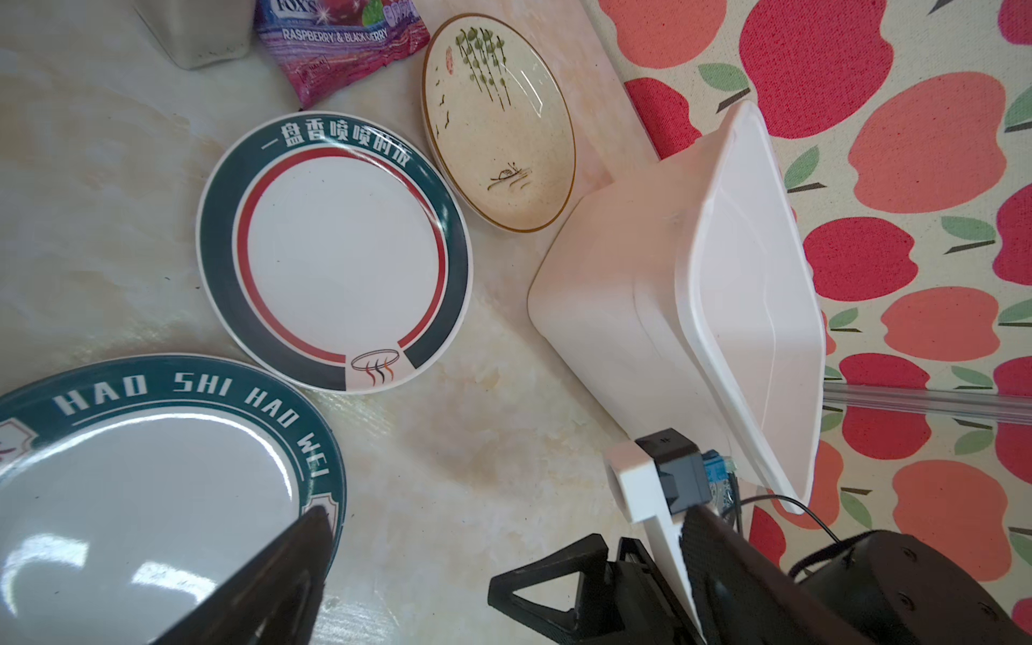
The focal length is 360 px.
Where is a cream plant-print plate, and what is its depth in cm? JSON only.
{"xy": [500, 128], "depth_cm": 35.0}
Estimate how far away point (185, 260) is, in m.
0.205
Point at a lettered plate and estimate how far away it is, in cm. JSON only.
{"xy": [335, 256], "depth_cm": 25.2}
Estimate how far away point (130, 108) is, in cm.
19.3
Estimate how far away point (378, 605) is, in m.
0.264
